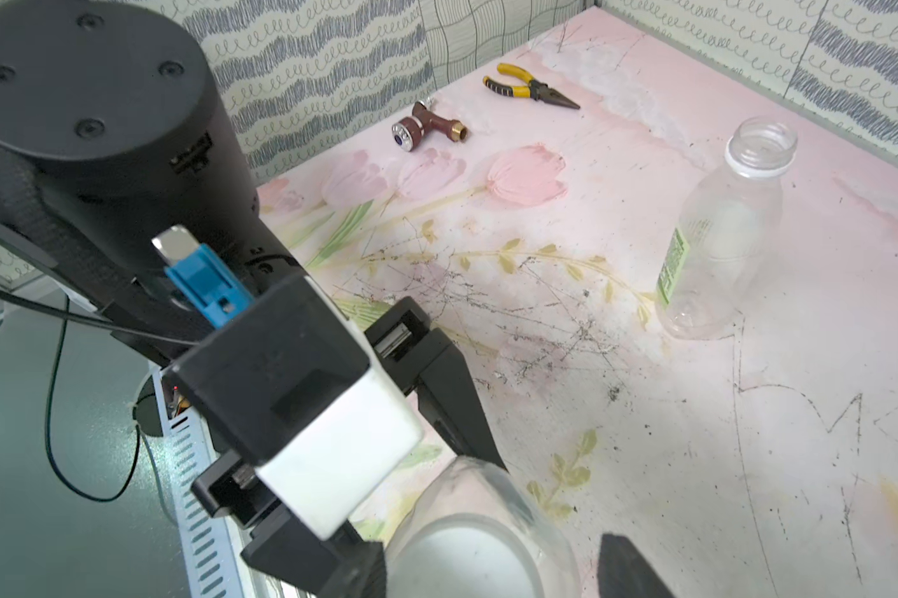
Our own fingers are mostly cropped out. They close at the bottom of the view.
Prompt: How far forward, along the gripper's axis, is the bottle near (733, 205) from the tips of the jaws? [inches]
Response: 9.4 in.

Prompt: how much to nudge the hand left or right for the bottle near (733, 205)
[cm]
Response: Right: 16.9 cm.

